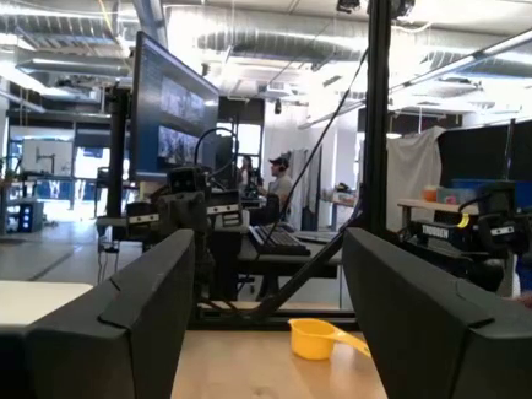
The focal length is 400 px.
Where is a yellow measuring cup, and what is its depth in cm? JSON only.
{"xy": [316, 335], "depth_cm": 64.8}
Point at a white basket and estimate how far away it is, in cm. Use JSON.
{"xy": [0, 302], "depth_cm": 69.1}
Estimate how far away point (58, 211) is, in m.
5.379
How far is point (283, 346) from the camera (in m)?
0.692
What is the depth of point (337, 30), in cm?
417.3
